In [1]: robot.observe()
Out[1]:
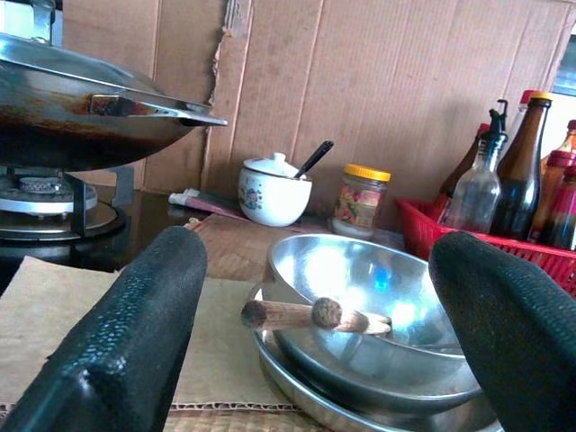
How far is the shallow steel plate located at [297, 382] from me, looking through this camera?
roughly 17.6 centimetres
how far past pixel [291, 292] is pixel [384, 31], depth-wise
roughly 40.4 centimetres
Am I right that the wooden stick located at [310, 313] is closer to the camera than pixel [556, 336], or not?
no
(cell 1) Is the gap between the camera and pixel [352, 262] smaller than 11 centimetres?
no
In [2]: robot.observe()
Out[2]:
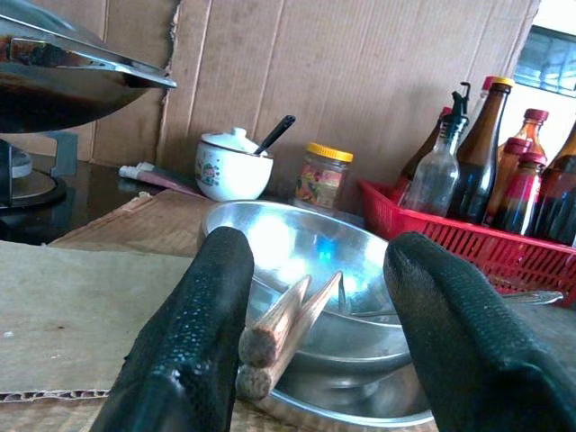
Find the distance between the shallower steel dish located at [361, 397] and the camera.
roughly 16.5 centimetres
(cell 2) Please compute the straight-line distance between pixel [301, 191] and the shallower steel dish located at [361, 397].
roughly 41.9 centimetres
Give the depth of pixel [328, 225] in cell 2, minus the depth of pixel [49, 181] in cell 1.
-13.0 centimetres
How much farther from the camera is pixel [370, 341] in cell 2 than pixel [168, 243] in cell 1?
7.5 centimetres
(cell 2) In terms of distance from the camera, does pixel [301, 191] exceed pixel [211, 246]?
yes
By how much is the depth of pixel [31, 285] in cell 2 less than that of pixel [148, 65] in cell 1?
43.3 centimetres
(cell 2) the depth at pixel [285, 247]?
roughly 25.9 centimetres
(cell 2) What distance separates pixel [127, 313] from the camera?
roughly 21.4 centimetres
